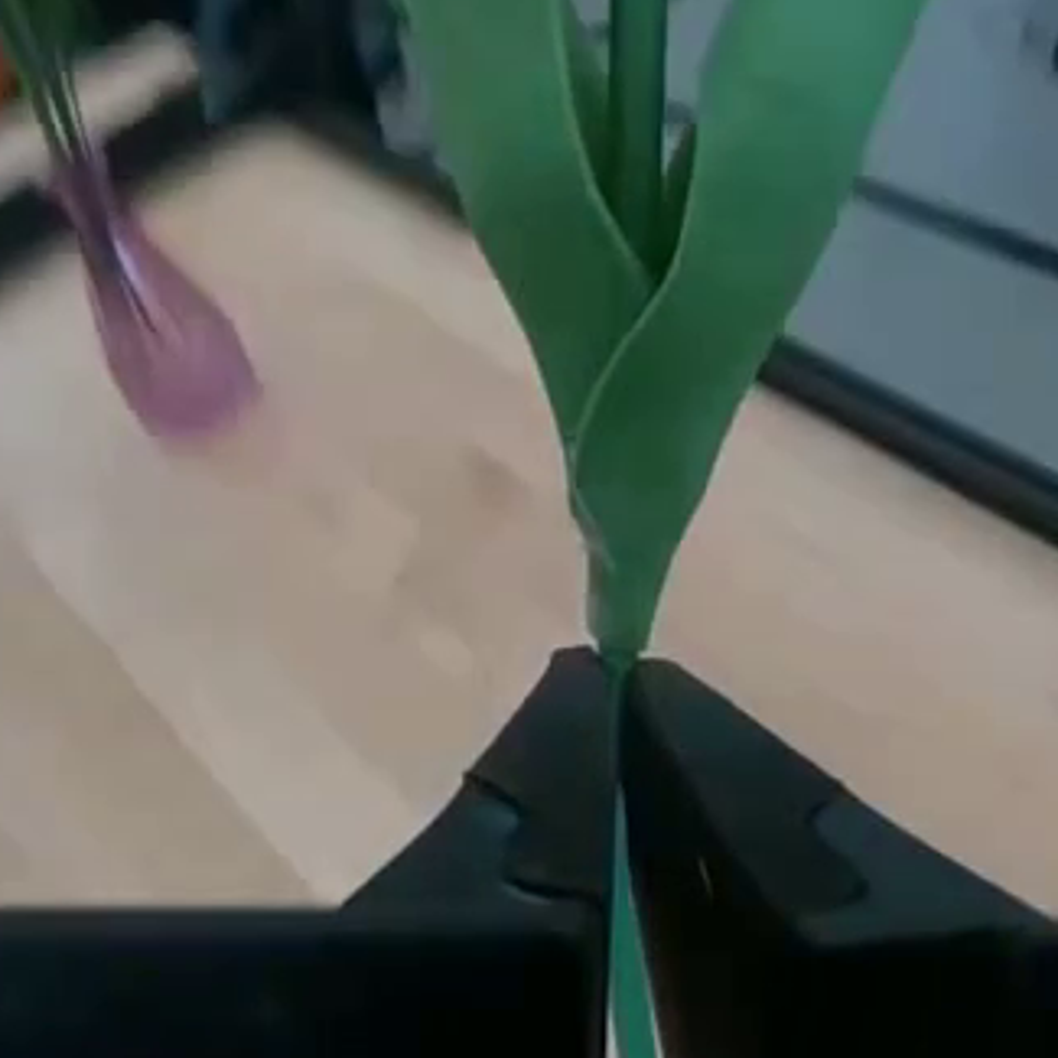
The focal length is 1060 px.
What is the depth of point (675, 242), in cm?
9.9
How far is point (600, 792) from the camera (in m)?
0.074
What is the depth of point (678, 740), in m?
0.084
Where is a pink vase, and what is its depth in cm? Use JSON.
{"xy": [167, 333], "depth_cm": 51.8}
